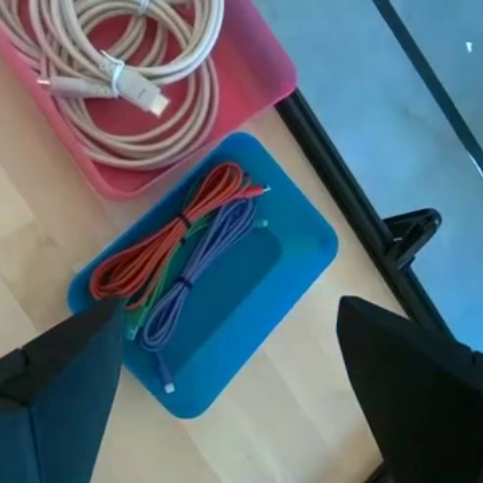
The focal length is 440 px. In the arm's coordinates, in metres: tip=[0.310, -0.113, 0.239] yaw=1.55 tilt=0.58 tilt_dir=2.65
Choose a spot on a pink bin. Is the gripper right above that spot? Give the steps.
Pink bin: at (248, 55)
Where the gripper would land: (117, 309)
Gap right in the image ≈ 0.103 m
Gap up in the image ≈ 0.221 m
Image right, in the arm's axes = (cos(yaw), sin(yaw)) = (cos(1.55), sin(1.55)) = (0.021, 1.000)
Image up, in the arm's axes = (-sin(yaw), cos(yaw)) = (-1.000, 0.021)
Move = gap right × image right + gap up × image up = 0.103 × (0.021, 1.000) + 0.221 × (-1.000, 0.021) = (-0.219, 0.108) m
Target = tip + move = (0.310, -0.113) + (-0.219, 0.108) = (0.091, -0.005) m
Length of the move = √((-0.219)² + 0.108²) = 0.244 m
Lined up (within 0.02 m)? 0.244 ≥ 0.02, so no
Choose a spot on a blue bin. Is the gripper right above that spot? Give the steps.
Blue bin: at (246, 293)
Where the gripper would land: (117, 309)
Gap right in the image ≈ 0.114 m
Gap up in the image ≈ 0.014 m
Image right, in the arm's axes = (cos(yaw), sin(yaw)) = (cos(1.55), sin(1.55)) = (0.021, 1.000)
Image up, in the arm's axes = (-sin(yaw), cos(yaw)) = (-1.000, 0.021)
Move = gap right × image right + gap up × image up = 0.114 × (0.021, 1.000) + 0.014 × (-1.000, 0.021) = (-0.012, 0.114) m
Target = tip + move = (0.310, -0.113) + (-0.012, 0.114) = (0.298, 0.001) m
Length of the move = √((-0.012)² + 0.114²) = 0.115 m
Lined up (within 0.02 m)? 0.115 ≥ 0.02, so no
